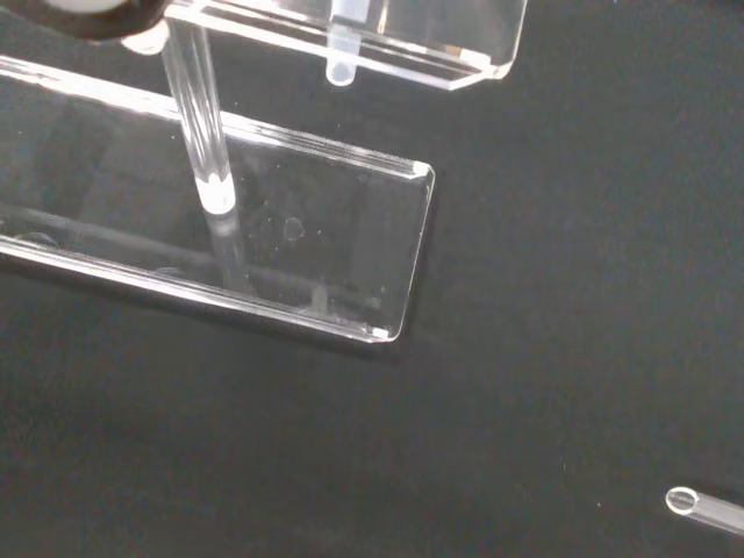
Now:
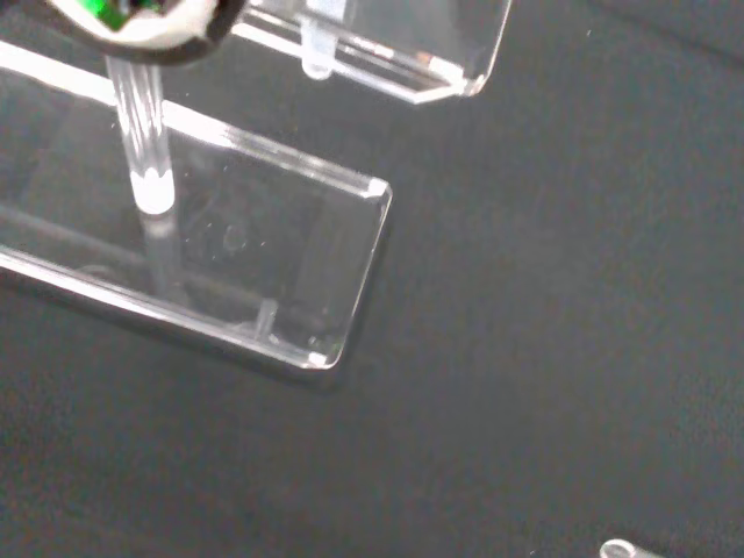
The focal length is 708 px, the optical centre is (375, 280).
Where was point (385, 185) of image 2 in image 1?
[428, 166]
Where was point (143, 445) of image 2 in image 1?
[229, 424]
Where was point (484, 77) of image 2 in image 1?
[510, 61]
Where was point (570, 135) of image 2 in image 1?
[604, 102]
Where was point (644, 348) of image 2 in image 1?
[692, 302]
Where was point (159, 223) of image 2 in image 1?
[224, 223]
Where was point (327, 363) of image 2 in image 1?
[390, 336]
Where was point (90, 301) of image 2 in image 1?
[169, 298]
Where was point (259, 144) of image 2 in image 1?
[307, 140]
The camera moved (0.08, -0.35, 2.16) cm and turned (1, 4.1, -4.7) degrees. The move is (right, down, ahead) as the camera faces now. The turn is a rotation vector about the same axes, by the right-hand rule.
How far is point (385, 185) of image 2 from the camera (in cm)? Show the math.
Match in image 1: (428, 166)
Lens distortion: small
With the camera's turn undone = (428, 166) rotated by (-1, -4.1, 4.7) degrees = (386, 182)
Shift in y = 182 − 185 = -3 px, too small to triangulate
Estimated depth ≈ 35.4 cm
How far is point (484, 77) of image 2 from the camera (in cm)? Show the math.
Match in image 1: (510, 61)
Lens distortion: small
With the camera's turn undone = (510, 61) rotated by (-1, -4.1, 4.7) degrees = (474, 86)
Shift in x = 474 − 484 = -10 px
Pixels from centre = 474 − 375 = 99 px
Depth = (focal length × move right − pixels from centre × move ahead) / shift = (708 × 0.08 − 99 × 2.16) / (-10) = (56.64 − 213.84) / (-10) = -157.2 / (-10) = 15.7 cm
